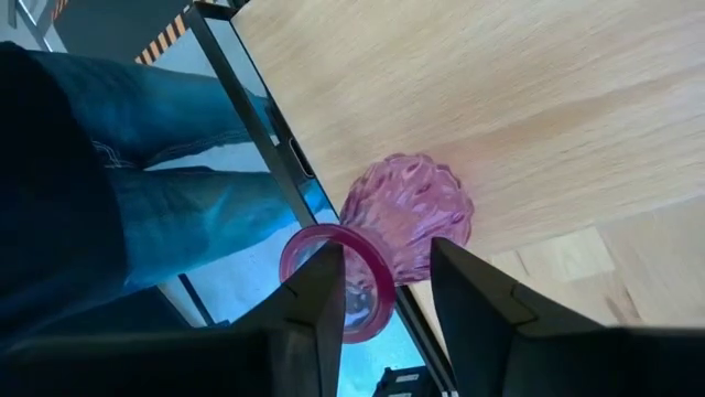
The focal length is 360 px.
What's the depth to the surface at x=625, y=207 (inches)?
6.5 inches
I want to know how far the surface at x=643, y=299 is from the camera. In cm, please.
30.4 centimetres
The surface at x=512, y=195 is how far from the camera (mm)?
185 millimetres
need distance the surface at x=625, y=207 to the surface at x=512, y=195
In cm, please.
4.8 centimetres
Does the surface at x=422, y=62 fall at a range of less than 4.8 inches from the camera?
nope
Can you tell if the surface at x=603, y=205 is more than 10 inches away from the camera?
nope
